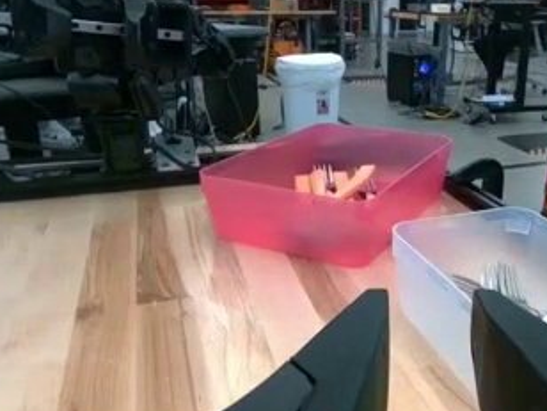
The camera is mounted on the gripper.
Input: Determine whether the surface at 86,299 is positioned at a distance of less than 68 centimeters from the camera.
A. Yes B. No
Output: A
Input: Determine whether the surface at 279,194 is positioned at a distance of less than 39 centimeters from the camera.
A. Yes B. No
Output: B
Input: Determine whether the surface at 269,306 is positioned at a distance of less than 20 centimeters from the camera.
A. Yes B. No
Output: B
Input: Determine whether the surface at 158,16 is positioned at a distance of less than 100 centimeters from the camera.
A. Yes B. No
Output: A
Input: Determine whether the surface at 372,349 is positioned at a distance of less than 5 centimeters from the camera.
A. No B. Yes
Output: A
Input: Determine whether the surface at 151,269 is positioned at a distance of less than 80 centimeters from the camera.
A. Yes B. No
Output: A
